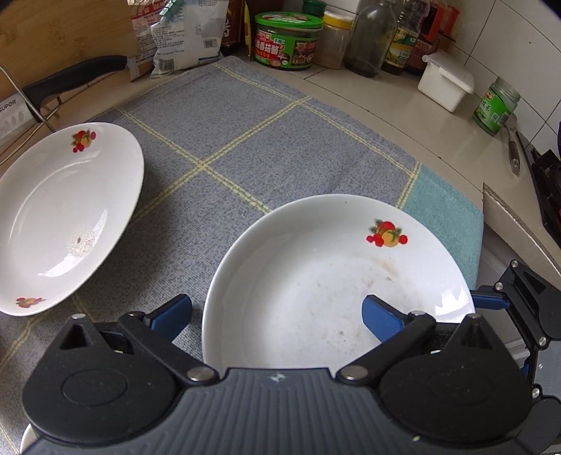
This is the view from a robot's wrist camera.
1. How far is the point at (368, 317) to the point at (243, 270)? Report lengths in millimeters.
72 mm
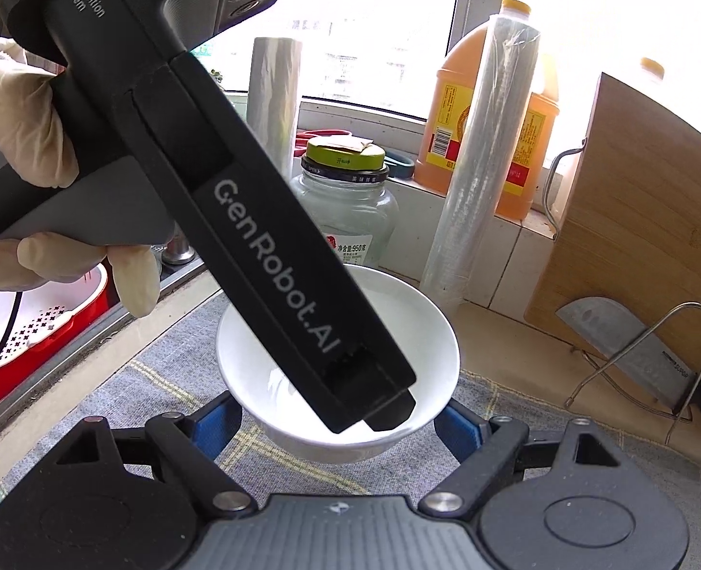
2. How far is the point at (177, 369) to the point at (576, 383)? Report lengths in millimeters.
355 mm
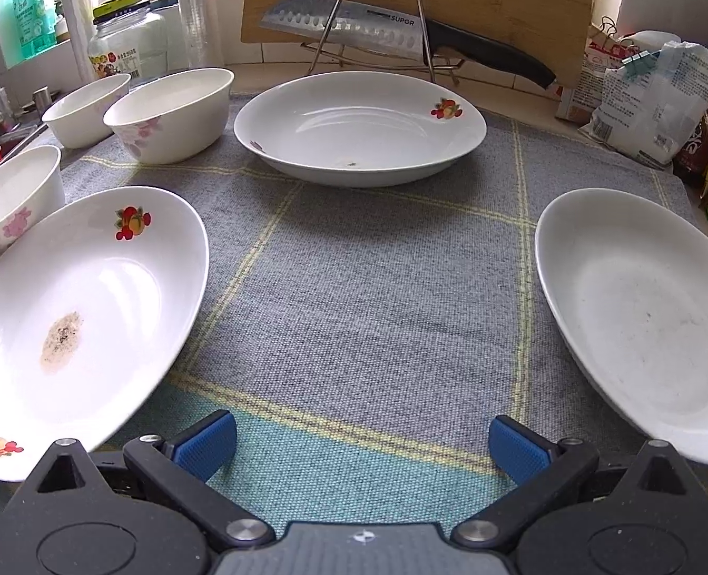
3. How far is the point at (77, 573) to the point at (99, 169)? Report lengths in millimeters.
348 mm
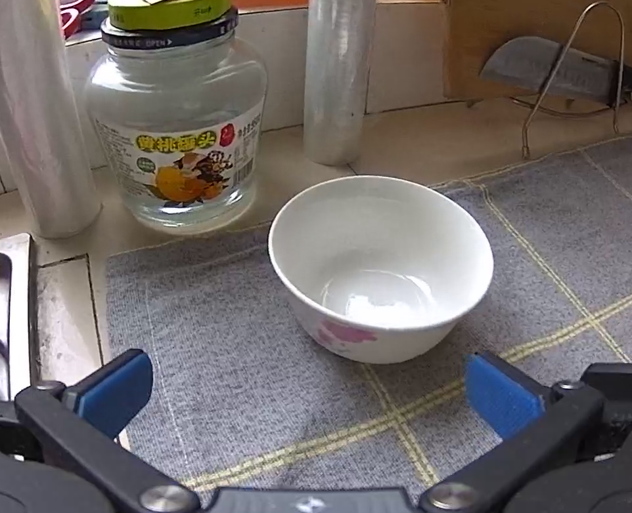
4. How far is the point at (457, 226) to the point at (287, 112)? Report lengths in millimeters.
211 mm
